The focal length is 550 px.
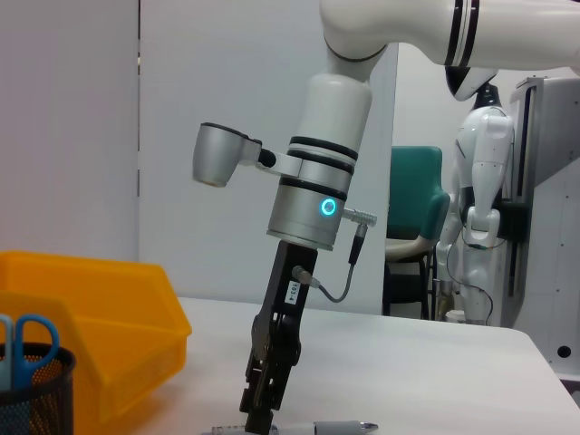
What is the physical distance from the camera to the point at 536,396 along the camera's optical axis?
557 millimetres

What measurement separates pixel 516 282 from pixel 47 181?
1.75m

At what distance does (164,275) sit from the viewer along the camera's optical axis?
20.80 inches

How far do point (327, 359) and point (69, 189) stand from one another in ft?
1.26

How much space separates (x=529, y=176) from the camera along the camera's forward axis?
197.1 centimetres

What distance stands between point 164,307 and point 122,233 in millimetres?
359

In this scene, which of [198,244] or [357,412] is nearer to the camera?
[357,412]

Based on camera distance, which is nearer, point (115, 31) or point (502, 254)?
point (115, 31)

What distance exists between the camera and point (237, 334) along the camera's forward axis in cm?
70.9

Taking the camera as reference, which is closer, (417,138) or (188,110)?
(188,110)

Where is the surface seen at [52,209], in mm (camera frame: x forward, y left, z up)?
(673, 280, 12)

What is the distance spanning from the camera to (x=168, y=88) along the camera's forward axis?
85.9cm

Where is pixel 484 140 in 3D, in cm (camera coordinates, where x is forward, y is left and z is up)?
(187.4, -67.7, 26.9)

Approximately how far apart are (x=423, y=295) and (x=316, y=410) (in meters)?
1.69

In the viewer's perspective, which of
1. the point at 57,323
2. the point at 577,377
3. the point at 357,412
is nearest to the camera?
the point at 57,323

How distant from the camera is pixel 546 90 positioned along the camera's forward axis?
75.17 inches

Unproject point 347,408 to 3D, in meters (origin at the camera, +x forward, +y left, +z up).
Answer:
(0.514, -0.059, -0.175)

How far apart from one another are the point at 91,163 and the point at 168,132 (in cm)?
15.3

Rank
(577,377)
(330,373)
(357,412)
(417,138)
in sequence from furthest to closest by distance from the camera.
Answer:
(417,138), (577,377), (330,373), (357,412)

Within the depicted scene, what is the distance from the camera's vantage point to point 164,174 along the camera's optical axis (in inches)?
34.58

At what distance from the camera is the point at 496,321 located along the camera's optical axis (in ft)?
6.63

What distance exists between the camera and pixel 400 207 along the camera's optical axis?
182.7cm

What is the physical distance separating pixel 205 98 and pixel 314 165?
491 millimetres
